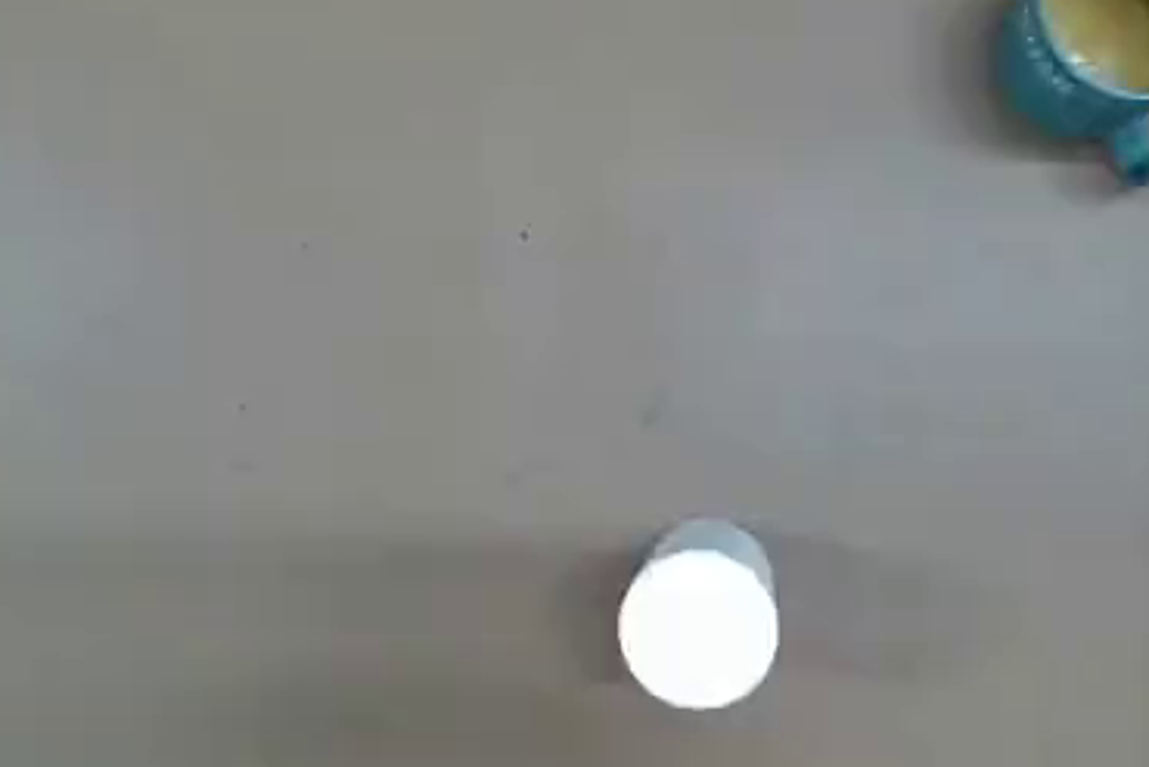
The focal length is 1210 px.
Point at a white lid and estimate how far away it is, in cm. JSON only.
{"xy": [725, 653], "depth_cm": 43.0}
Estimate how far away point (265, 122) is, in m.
0.563
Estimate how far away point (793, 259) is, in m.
0.555
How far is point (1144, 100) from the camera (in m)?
0.476
